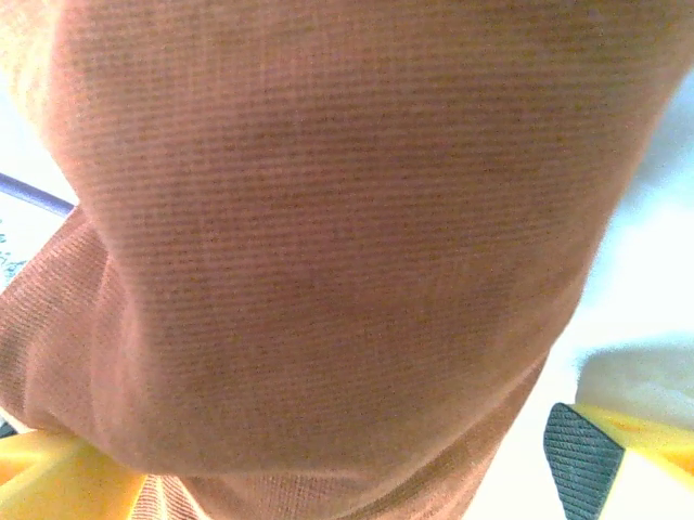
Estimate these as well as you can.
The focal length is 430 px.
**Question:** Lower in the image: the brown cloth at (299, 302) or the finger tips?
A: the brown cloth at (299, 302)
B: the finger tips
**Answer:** B: the finger tips

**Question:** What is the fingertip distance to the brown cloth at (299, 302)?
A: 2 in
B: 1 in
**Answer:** A: 2 in

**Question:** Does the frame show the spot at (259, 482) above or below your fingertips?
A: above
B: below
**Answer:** B: below

